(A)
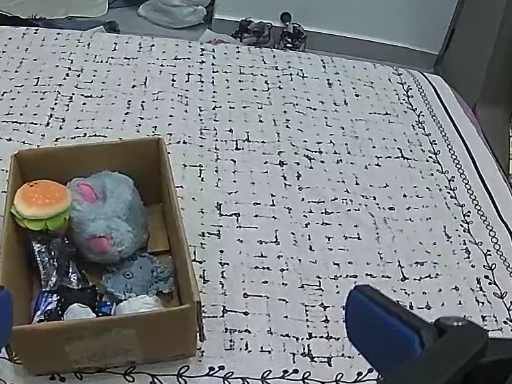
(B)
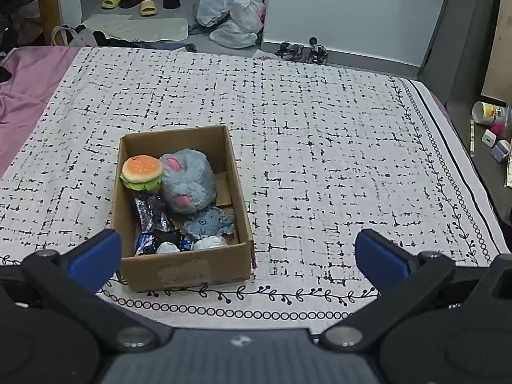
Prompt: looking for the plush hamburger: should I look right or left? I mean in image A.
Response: Left.

